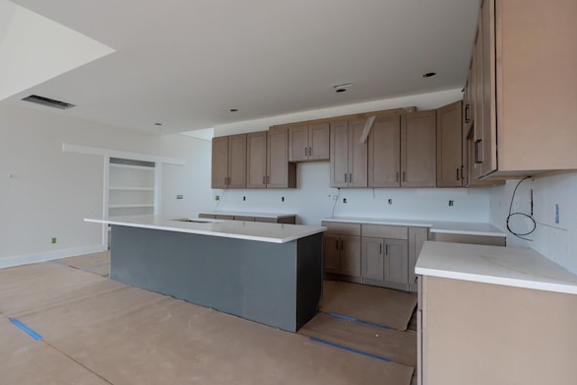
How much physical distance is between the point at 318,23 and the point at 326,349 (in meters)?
2.65

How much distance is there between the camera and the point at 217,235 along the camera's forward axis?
292 centimetres

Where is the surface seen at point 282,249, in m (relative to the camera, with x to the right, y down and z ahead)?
(-0.06, 0.52, 2.75)

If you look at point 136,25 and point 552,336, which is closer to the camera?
point 552,336

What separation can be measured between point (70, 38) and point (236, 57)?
201 centimetres

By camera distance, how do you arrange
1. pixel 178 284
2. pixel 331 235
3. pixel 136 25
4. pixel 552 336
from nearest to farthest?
pixel 552 336
pixel 136 25
pixel 178 284
pixel 331 235

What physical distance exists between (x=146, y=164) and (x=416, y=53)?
6.06m

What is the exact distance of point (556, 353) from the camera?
1.25 meters

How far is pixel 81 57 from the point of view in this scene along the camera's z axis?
3.23 meters

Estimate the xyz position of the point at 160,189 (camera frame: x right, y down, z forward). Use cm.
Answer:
(-303, -8, 706)

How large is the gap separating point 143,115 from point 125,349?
13.6ft

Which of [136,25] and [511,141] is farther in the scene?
[136,25]

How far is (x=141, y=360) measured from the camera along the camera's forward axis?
87.6 inches

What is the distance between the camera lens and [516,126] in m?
1.30

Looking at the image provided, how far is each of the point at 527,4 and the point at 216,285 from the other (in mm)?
3164

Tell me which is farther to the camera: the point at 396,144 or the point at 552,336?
the point at 396,144

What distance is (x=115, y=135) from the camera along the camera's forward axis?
6.11 m

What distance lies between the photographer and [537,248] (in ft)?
6.33

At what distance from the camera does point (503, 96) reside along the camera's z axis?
4.30 feet

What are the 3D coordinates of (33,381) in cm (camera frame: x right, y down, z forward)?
(-166, 123, 197)

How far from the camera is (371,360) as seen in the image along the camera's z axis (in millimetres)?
2242

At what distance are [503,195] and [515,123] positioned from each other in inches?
77.6

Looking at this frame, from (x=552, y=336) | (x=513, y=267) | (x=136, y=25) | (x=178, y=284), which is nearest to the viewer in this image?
(x=552, y=336)
